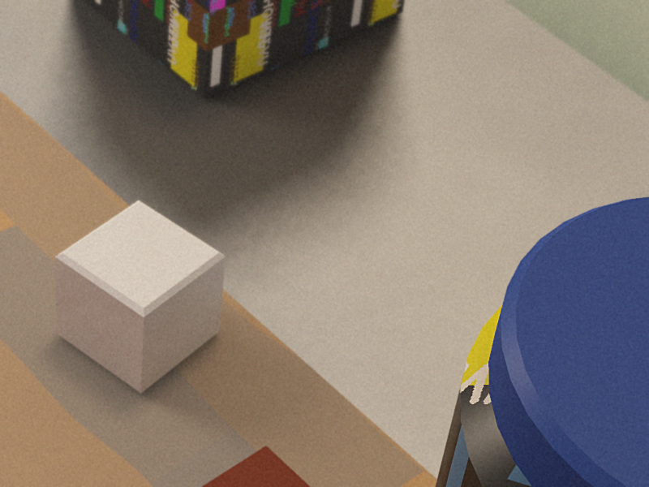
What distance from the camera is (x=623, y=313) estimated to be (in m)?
0.244

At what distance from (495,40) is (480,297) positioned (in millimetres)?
134

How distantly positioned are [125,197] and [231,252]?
1.55 inches

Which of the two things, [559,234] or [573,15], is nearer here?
[559,234]

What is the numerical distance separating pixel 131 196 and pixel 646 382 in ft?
0.845

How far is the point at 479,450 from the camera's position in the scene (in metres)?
0.244

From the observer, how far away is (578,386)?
0.759 ft

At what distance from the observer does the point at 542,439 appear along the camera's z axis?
226 millimetres

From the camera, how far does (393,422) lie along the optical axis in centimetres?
40.9

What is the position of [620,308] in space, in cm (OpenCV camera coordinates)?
(4.8, 1.0, 24.5)

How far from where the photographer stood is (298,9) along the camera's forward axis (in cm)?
51.0

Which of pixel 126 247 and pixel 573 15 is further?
pixel 573 15

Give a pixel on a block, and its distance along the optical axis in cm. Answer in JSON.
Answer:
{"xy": [139, 295], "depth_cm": 38.6}

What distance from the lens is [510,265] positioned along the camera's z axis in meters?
0.460

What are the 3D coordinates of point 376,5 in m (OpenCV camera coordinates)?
(0.019, -0.084, 0.539)

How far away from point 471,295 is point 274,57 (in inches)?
4.72

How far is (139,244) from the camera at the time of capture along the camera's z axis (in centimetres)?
39.9

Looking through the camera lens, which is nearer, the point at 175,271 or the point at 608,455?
the point at 608,455
